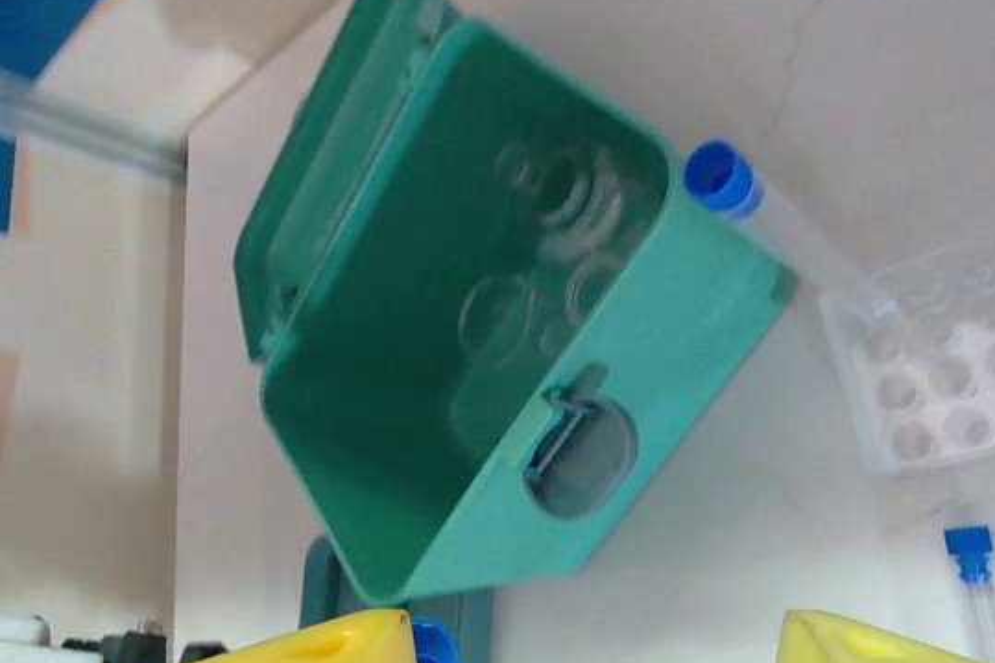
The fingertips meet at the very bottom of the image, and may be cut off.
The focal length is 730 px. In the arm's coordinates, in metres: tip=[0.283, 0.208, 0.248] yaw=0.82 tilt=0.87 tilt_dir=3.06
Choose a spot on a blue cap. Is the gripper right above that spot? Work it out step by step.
Blue cap: pixel (970, 543)
Spot straight below the gripper: (954, 563)
Offset right in the image: about 0.007 m
Offset up in the image: about 0.008 m
Image right, in the arm's axes = (cos(yaw), sin(yaw)) = (cos(0.82), sin(0.82)) = (0.682, 0.731)
Image up, in the arm's axes = (-sin(yaw), cos(yaw)) = (-0.731, 0.682)
Move = offset right * image right + offset up * image up = 0.007 * (0.682, 0.731) + 0.008 * (-0.731, 0.682) = (-0.001, 0.011) m
New position = tip + move = (0.283, 0.208) + (-0.001, 0.011) = (0.282, 0.219) m
Length of the move = sqrt((-0.001)^2 + 0.011^2) = 0.011 m
Lined up (within 0.02 m)? 0.011 < 0.02, so yes
